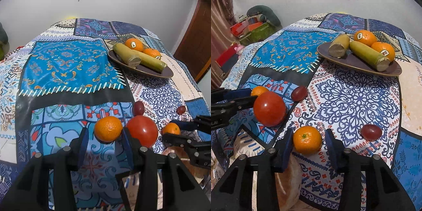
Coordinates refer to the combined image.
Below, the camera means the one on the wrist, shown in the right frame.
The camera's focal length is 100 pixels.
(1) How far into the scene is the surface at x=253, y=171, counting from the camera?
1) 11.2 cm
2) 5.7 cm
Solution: 2
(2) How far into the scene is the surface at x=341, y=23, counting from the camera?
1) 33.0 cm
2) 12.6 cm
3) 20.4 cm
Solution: 1
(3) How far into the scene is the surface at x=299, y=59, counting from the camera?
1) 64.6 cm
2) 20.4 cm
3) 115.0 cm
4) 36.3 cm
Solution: 2
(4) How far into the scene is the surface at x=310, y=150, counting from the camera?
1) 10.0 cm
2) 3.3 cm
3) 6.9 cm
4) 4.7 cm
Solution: 1
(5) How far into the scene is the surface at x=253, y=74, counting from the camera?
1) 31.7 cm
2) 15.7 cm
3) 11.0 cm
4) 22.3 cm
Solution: 4
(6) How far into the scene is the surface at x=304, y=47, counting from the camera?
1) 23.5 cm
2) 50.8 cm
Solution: 1
